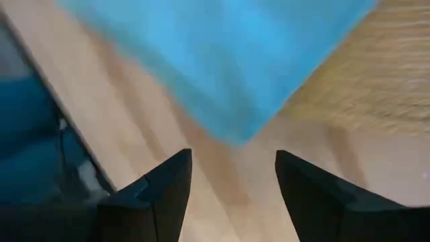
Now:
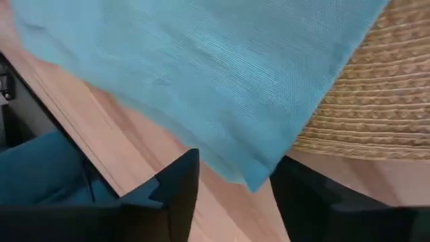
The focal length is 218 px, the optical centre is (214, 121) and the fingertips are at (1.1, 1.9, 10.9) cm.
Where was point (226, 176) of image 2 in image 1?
[217, 135]
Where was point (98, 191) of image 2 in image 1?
[68, 145]
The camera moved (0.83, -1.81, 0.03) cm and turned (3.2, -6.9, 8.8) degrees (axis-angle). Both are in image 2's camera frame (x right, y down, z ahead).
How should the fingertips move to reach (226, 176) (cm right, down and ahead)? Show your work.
Match in image 1: (217, 135)
Lens distortion: small
Without the rotation = (217, 135) rotated by (-3.2, 6.9, -8.8) degrees = (247, 145)
Shift in y = 145 - 176 = -31 px
Pixels from centre = 145 - 121 = 24 px
Depth = (focal length × move down - pixels from centre × move ahead) / shift = (218 × (-1.81) - 24 × 0.03) / (-31) = (-394.58 - 0.72) / (-31) = -395.3 / (-31) = 12.8 cm
Right of the camera = (x - centre x) × depth / focal length = (226 - 214) × 12.8 / 218 = 0.7 cm
Down from the camera = (y - centre y) × depth / focal length = (176 - 121) × 12.8 / 218 = 3.2 cm
Offset = (right, down, depth) - fingertips = (0.7, 3.2, 12.8) - (1.1, 1.9, 10.9) = (-0.4, 1.3, 1.9) cm
Between the fingers? no
